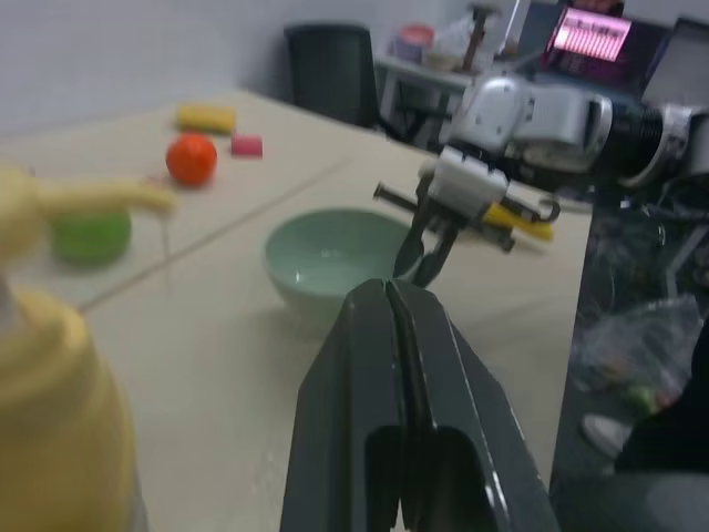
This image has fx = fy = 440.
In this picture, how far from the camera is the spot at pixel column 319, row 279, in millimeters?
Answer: I'd say 394 mm.
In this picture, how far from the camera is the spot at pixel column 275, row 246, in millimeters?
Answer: I'd say 379 mm.
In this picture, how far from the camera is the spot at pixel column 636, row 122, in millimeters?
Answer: I'd say 331 mm.
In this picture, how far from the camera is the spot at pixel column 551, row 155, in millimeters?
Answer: I'd say 343 mm.
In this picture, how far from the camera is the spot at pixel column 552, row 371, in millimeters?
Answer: I'd say 401 mm.
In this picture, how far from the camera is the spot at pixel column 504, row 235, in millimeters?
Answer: I'd say 382 mm.
